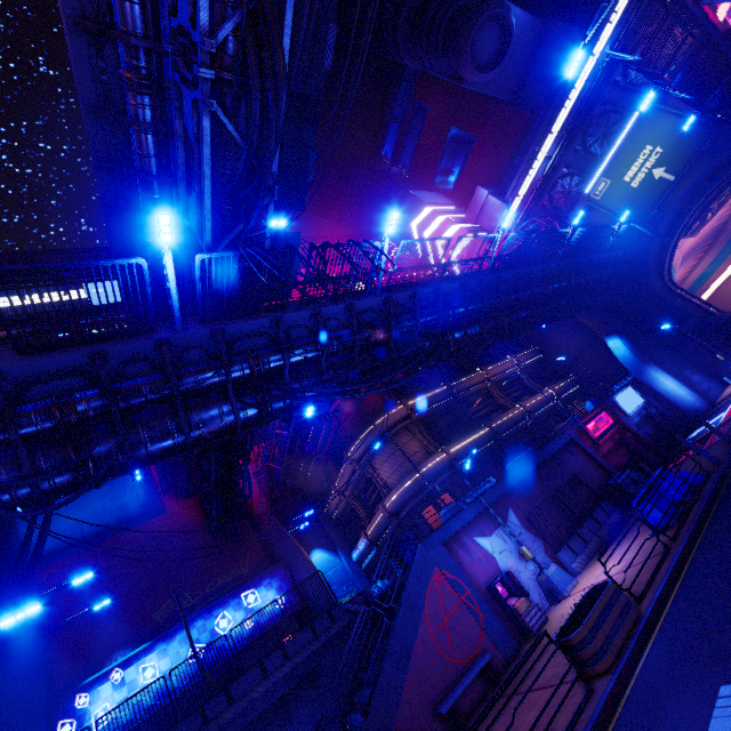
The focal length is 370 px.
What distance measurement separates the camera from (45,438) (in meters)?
9.16

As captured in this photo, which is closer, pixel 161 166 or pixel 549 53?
pixel 161 166

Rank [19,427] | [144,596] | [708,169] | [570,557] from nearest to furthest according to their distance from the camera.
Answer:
[19,427]
[570,557]
[144,596]
[708,169]

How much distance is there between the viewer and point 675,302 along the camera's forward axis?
31.1 m

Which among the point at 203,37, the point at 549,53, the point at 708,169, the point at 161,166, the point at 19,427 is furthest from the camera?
the point at 549,53

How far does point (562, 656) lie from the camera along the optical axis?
32.7 ft

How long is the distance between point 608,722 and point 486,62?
46547 millimetres

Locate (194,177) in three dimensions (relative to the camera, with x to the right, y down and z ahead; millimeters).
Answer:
(-5022, -5526, 10750)

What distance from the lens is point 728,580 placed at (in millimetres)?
7754

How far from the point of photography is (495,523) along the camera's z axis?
16672 mm

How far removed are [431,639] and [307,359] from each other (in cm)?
1054

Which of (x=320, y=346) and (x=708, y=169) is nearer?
(x=320, y=346)

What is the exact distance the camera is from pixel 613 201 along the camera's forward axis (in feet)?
104

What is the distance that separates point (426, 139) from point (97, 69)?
54.9 metres

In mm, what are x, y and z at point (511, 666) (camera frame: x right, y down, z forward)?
(4837, 9997, 12141)

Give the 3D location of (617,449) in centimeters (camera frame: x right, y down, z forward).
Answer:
(1631, 544, 2367)

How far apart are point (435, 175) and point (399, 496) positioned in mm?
50335

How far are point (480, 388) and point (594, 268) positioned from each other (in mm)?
12612

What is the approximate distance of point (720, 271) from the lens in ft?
174

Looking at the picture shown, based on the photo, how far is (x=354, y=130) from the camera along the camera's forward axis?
69438mm

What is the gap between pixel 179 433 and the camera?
10789 millimetres

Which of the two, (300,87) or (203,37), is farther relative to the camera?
(300,87)

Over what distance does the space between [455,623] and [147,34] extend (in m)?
20.6
